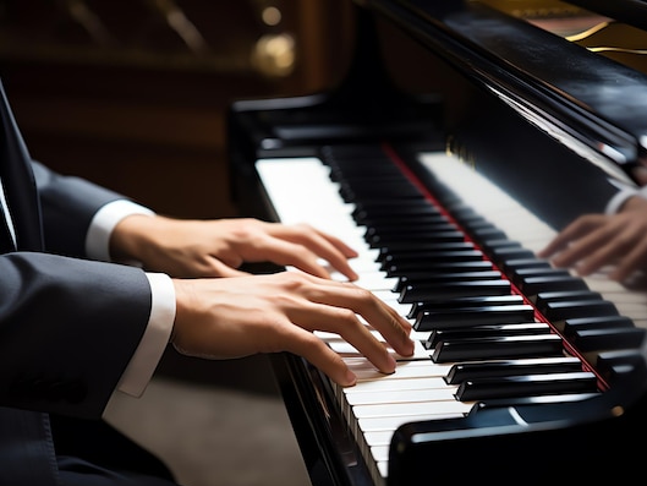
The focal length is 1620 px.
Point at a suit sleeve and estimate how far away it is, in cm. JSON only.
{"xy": [69, 208], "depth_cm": 159.2}
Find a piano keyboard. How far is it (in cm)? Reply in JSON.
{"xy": [450, 304], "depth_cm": 133.5}
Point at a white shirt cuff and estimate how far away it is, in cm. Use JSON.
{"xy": [151, 337], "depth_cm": 122.4}
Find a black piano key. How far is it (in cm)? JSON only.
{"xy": [527, 386], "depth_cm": 119.0}
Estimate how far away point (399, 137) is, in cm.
176.4
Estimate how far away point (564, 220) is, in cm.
131.7
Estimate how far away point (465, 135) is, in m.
1.554
